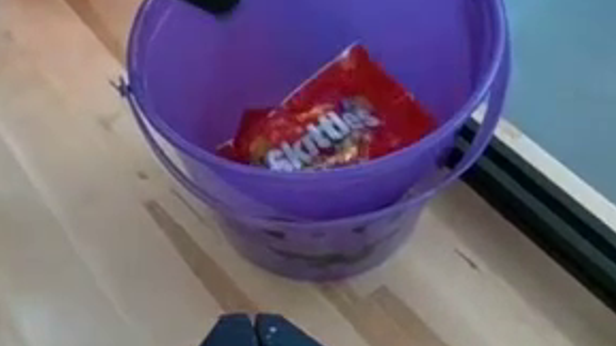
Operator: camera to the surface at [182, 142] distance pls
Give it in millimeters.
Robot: Roughly 254 mm from the viewpoint.
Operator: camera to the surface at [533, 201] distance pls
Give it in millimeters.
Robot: Roughly 350 mm from the viewpoint.
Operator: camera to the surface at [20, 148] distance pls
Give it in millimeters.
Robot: Roughly 400 mm from the viewpoint.
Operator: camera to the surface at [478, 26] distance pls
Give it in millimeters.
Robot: Roughly 297 mm from the viewpoint.
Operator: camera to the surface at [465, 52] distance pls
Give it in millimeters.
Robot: Roughly 307 mm from the viewpoint.
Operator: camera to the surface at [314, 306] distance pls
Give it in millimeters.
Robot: Roughly 339 mm from the viewpoint.
